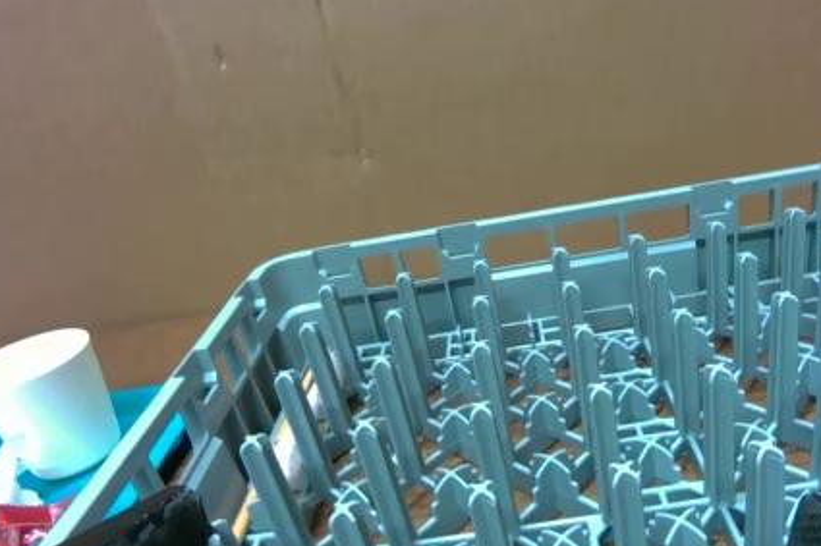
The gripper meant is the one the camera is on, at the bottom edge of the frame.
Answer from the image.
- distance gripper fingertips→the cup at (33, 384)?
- 40.8 centimetres
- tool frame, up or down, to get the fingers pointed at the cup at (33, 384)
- down
